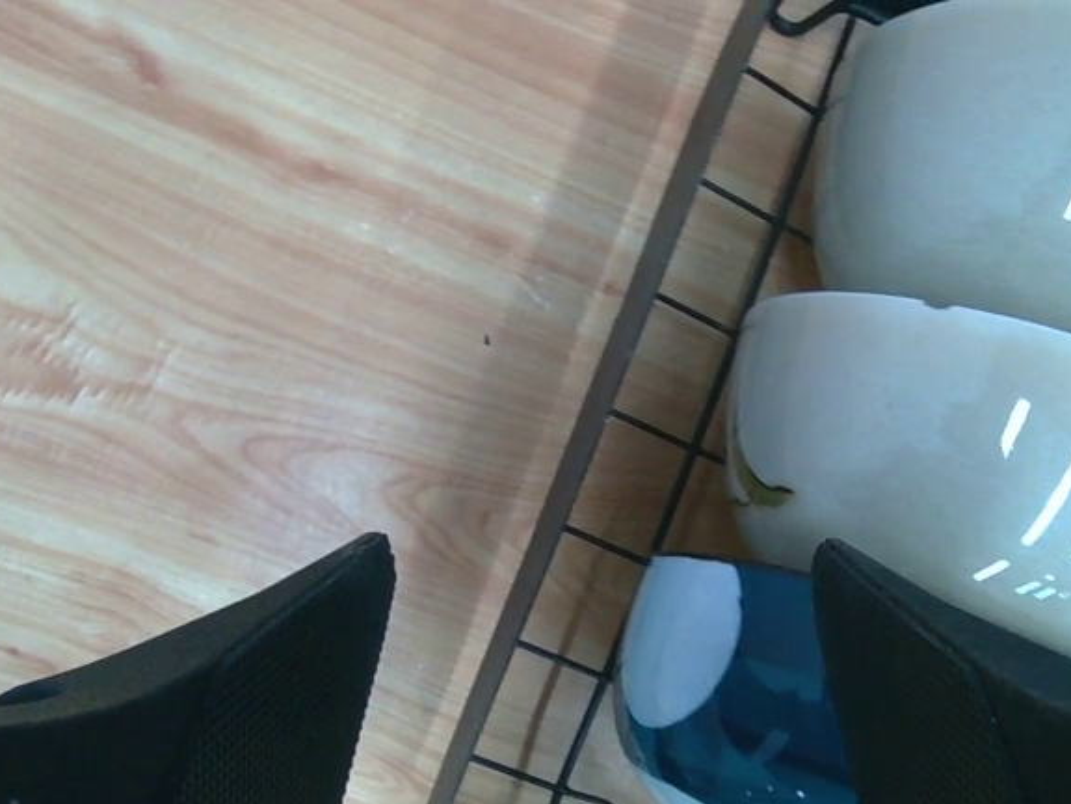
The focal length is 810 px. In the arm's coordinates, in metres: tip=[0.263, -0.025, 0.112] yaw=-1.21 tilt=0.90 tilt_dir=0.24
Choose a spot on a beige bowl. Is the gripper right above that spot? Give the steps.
Beige bowl: pixel (956, 438)
Spot straight below the gripper: (548, 519)
Error right in the image ~ 0.066 m
Error up in the image ~ 0.023 m
Image right, in the arm's axes = (cos(yaw), sin(yaw)) = (cos(-1.21), sin(-1.21)) = (0.353, -0.936)
Image up, in the arm's axes = (-sin(yaw), cos(yaw)) = (0.936, 0.353)
Move = error right * image right + error up * image up = 0.066 * (0.353, -0.936) + 0.023 * (0.936, 0.353) = (0.045, -0.054) m
Target = tip + move = (0.263, -0.025) + (0.045, -0.054) = (0.308, -0.079) m
Distance to move = sqrt(0.045**2 + (-0.054)**2) = 0.070 m
Lined up (within 0.02 m)? 0.070 >= 0.02, so no
